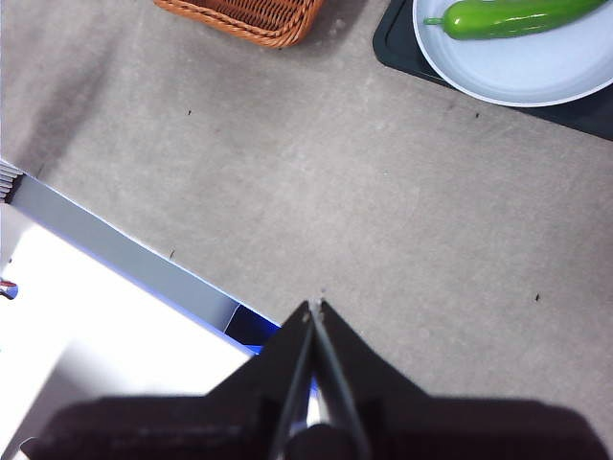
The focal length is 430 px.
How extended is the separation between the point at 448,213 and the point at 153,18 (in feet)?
1.37

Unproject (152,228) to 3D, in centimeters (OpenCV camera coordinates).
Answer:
(-17.5, 0.0, 46.9)

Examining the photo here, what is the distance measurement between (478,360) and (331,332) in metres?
0.29

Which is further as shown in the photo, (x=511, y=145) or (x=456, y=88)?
(x=456, y=88)

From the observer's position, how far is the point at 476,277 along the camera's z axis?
1.195ft

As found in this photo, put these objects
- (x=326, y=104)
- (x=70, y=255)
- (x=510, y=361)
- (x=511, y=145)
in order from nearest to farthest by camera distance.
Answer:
(x=510, y=361), (x=511, y=145), (x=326, y=104), (x=70, y=255)

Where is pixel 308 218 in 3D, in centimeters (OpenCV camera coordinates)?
(-0.5, -1.0, 41.8)

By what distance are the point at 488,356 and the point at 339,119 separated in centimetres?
25.4

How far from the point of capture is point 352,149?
0.42 m

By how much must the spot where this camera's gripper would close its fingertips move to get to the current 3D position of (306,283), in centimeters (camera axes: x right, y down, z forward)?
(-0.8, 2.6, 27.4)

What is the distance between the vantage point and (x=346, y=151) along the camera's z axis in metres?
0.42

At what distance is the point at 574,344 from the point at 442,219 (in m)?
0.14

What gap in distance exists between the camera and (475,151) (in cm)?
38.4

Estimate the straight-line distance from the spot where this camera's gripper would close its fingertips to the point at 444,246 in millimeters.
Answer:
268

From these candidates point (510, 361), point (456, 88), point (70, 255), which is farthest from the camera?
point (70, 255)

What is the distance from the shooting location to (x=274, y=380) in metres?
0.08

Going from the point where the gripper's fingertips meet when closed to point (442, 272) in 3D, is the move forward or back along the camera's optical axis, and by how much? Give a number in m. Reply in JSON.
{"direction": "forward", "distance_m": 0.239}

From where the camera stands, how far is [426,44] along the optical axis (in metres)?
0.39

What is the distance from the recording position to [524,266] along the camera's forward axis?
35.5 cm

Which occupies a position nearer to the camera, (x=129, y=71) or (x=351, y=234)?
(x=351, y=234)

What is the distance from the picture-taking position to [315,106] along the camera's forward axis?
438mm

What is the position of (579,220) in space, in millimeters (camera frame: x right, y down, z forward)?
(214, -6, 349)

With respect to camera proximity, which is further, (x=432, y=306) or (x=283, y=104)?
(x=283, y=104)

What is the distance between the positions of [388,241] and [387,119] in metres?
0.12

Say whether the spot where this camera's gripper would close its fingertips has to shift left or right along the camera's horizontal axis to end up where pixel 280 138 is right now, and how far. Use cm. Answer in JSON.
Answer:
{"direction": "left", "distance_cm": 3.5}

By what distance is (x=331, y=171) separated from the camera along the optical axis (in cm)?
42.0

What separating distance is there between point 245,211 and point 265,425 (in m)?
0.39
